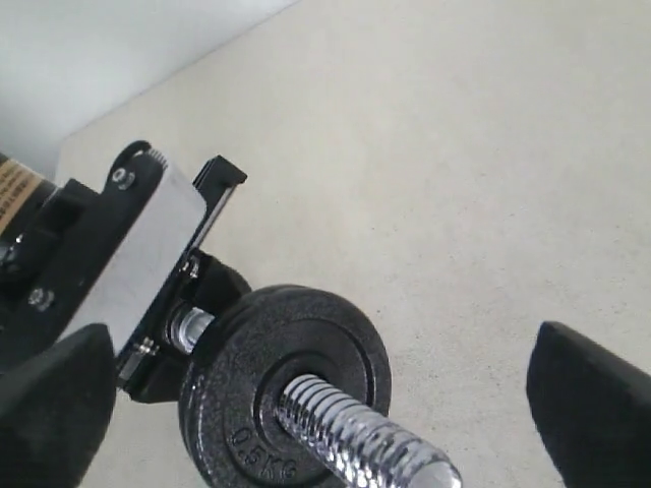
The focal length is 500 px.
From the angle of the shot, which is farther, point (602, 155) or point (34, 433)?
point (602, 155)

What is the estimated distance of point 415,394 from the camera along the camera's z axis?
1.030ft

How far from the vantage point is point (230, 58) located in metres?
0.748

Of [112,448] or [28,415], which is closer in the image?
[28,415]

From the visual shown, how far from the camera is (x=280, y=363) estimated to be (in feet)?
0.601

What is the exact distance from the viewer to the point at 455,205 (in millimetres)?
395

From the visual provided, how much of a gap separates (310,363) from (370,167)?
0.299 meters

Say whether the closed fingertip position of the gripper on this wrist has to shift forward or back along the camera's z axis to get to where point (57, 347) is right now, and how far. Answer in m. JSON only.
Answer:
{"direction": "back", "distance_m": 0.019}

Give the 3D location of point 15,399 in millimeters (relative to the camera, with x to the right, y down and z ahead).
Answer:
(-51, 29, 84)

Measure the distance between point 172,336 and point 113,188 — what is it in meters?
0.073

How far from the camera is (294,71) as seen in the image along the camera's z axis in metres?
0.641

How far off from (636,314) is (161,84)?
716 mm

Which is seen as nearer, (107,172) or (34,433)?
(34,433)

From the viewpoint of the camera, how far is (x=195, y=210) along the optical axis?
172 mm

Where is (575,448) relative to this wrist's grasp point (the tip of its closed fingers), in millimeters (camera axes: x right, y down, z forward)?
(50, 13, -21)

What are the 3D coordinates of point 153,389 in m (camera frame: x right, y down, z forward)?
(-0.073, 0.071, 0.215)

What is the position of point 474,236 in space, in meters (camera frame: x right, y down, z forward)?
(0.111, 0.010, 0.369)

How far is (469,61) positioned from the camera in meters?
0.503

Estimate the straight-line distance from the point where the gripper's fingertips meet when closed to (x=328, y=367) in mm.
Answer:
78

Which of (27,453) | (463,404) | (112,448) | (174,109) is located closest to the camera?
(27,453)

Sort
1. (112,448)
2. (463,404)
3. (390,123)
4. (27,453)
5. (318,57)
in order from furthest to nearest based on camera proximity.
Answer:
(318,57) → (390,123) → (112,448) → (463,404) → (27,453)

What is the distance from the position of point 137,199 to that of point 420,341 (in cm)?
23.2

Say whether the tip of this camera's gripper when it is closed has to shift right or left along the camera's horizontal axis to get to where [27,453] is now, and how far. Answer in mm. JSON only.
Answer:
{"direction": "left", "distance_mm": 51}

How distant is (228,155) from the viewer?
580mm

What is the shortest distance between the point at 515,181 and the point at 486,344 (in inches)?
5.37

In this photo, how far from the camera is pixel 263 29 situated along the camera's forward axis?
765 mm

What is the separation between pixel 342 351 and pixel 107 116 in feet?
2.386
